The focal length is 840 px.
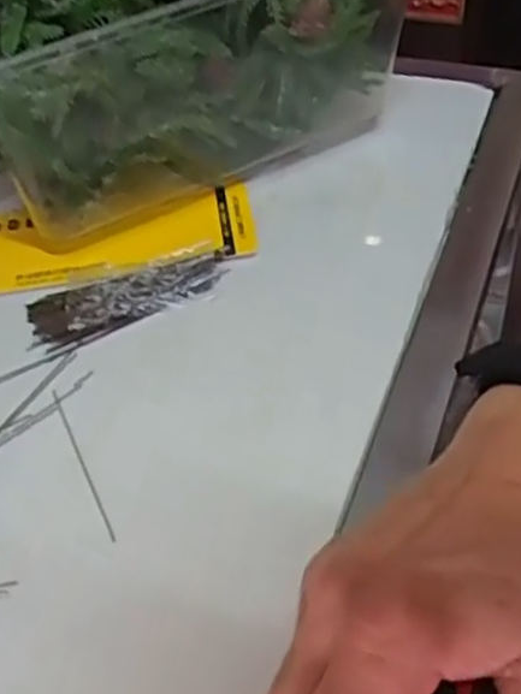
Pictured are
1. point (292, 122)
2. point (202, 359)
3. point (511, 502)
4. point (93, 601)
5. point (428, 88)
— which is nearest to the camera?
point (511, 502)

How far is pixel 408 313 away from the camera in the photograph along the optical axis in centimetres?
47.6

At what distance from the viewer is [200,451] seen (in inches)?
16.46

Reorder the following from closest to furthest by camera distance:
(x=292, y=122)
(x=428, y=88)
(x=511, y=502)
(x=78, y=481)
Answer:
(x=511, y=502)
(x=78, y=481)
(x=292, y=122)
(x=428, y=88)

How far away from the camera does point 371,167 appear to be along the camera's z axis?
1.742 feet

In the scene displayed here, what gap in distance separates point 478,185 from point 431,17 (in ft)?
2.05

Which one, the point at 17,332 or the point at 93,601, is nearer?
the point at 93,601

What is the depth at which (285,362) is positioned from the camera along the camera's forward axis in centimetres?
45.5

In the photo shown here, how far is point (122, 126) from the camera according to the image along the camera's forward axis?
486 mm

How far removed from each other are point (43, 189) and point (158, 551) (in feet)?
0.76

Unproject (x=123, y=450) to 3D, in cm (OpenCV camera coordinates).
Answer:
(-6.8, 5.1, 41.7)

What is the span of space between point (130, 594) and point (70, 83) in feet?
0.87

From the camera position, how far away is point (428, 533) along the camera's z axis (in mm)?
253

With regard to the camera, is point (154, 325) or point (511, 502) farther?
point (154, 325)

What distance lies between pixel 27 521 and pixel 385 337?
21.0 cm

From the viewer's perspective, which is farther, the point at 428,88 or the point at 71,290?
the point at 428,88

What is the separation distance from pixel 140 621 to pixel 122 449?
0.09m

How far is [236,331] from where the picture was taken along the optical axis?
18.61 inches

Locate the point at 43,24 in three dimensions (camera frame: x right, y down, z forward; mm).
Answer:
(-124, -185, 468)

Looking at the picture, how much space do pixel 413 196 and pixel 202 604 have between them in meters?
0.29

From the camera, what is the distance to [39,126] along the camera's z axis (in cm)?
46.0

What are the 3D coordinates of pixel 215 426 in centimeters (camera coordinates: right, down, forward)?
(-2.3, 4.0, 42.9)

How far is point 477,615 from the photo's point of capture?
23.0 centimetres
